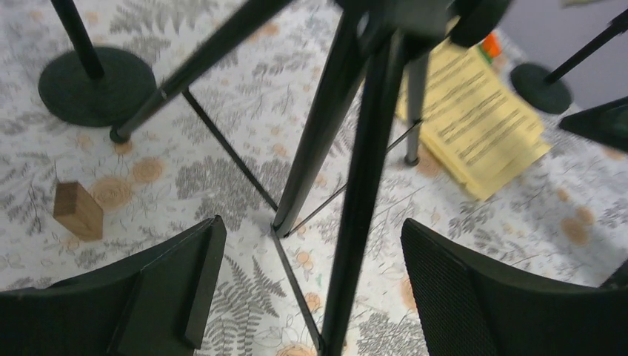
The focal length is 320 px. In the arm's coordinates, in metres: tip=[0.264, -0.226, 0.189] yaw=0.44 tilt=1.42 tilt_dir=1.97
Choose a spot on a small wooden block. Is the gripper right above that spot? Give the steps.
Small wooden block: pixel (77, 213)
Going straight down, the gripper lands at: (268, 296)
Gap right in the image: about -0.155 m
Gap up in the image: about 0.042 m
Image right, in the arm's axes = (cos(yaw), sin(yaw)) = (cos(0.44), sin(0.44)) = (0.905, 0.426)
Image up, in the arm's axes = (-sin(yaw), cos(yaw)) = (-0.426, 0.905)
Move = gap right * image right + gap up * image up = -0.155 * (0.905, 0.426) + 0.042 * (-0.426, 0.905) = (-0.158, -0.028) m
New position = tip + move = (0.264, -0.226) + (-0.158, -0.028) = (0.106, -0.254) m
Length of the move = sqrt((-0.158)^2 + (-0.028)^2) = 0.160 m
Lined up (within 0.02 m)? 0.160 >= 0.02, so no
